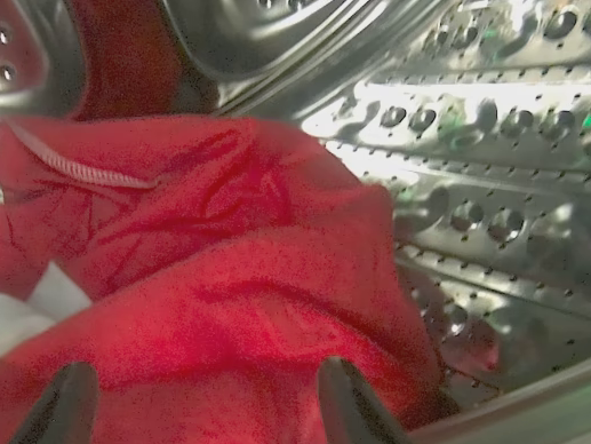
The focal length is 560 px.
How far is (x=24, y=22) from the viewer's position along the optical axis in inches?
12.54

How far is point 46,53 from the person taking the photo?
33.1 centimetres

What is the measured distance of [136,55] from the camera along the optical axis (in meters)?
0.346

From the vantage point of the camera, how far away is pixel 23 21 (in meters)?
0.318

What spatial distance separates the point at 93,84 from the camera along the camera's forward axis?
34.4 cm

